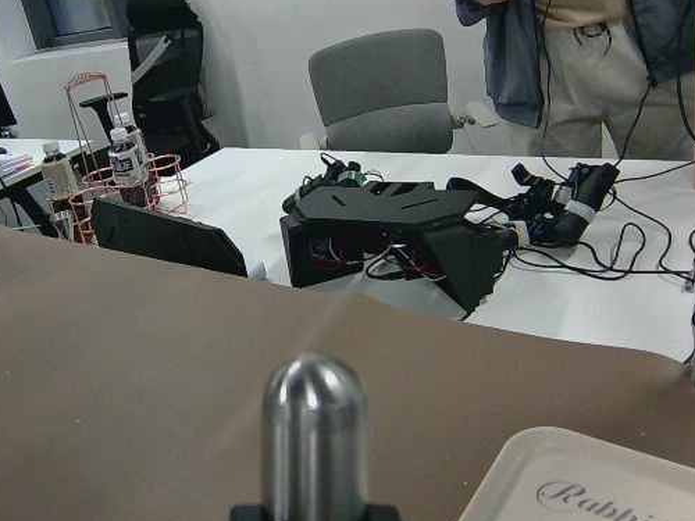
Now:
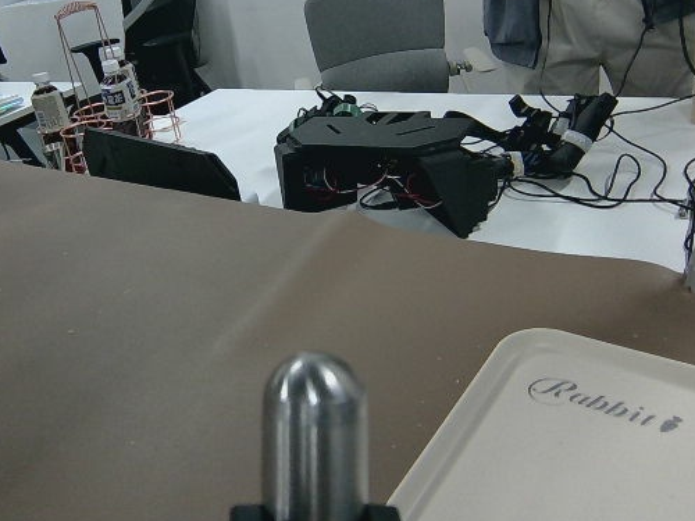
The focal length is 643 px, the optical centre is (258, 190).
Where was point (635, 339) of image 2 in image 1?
[643, 439]
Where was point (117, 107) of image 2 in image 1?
[125, 174]
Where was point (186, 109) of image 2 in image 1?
[193, 169]
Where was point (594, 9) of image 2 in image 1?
[595, 69]
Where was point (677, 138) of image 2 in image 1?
[680, 203]
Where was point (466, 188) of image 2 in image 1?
[471, 262]
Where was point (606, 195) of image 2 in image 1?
[612, 265]
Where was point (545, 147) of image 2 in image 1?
[549, 216]
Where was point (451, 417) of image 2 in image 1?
out of view
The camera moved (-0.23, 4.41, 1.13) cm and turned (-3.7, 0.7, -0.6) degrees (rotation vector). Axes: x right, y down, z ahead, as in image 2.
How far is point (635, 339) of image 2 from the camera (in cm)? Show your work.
Same point in image 1: (643, 439)
Lens distortion: small
Corrected for the turn = (643, 439) rotated by (3.7, -0.7, 0.6) degrees = (622, 395)
Shift in y = 395 − 339 = 56 px
Pixels from centre = 395 − 190 = 205 px
Depth = (focal length × move down − pixels from centre × move ahead) / shift = (643 × 4.41 − 205 × 1.13) / 56 = (2835.63 − 231.65) / 56 = 2603.98 / 56 = 46.5 cm
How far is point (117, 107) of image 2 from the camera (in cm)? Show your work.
Same point in image 1: (125, 174)
Lens distortion: small
Corrected for the turn = (125, 174) rotated by (3.7, -0.7, 0.6) degrees = (117, 131)
Shift in y = 131 − 107 = 24 px
Pixels from centre = 131 − 190 = -59 px
Depth = (focal length × move down − pixels from centre × move ahead) / shift = (643 × 4.41 − (-59) × 1.13) / 24 = (2835.63 − (-66.67)) / 24 = 2902.3 / 24 = 120.9 cm
